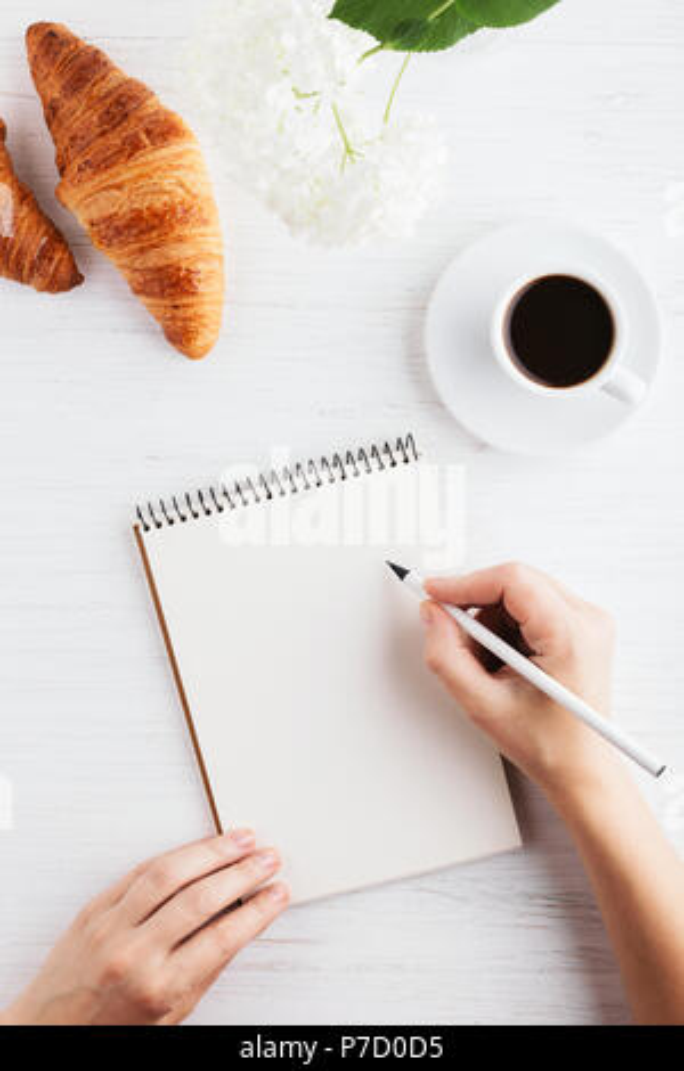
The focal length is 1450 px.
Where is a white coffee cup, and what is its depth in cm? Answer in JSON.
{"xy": [600, 377], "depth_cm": 69.4}
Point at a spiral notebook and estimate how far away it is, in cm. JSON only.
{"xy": [318, 673], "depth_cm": 76.1}
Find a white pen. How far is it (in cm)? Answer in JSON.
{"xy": [536, 675], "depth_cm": 70.0}
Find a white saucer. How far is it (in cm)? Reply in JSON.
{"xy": [475, 349], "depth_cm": 73.8}
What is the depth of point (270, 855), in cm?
75.6
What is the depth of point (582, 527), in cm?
75.9
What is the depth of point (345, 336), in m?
0.759
